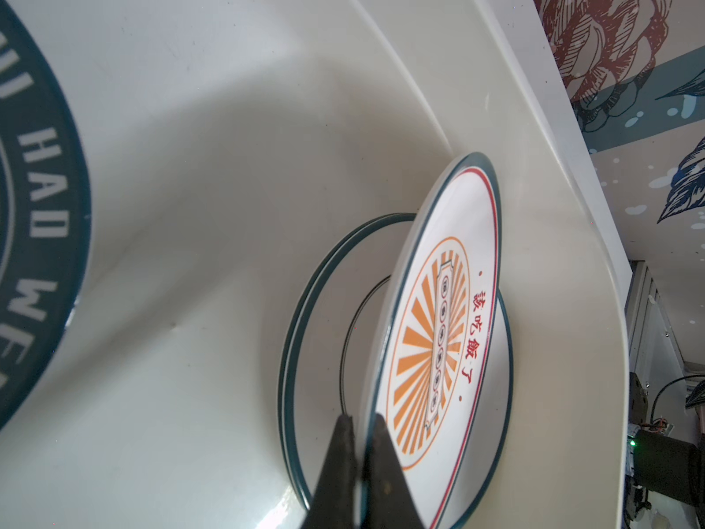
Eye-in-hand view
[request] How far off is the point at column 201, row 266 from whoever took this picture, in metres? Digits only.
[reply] 0.135
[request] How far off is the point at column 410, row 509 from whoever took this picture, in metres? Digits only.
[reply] 0.062
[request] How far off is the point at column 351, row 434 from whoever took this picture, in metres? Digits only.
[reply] 0.084
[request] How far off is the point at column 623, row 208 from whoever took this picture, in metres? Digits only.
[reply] 0.495
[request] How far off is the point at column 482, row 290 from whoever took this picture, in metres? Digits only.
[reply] 0.199
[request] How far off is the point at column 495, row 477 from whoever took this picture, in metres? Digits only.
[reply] 0.208
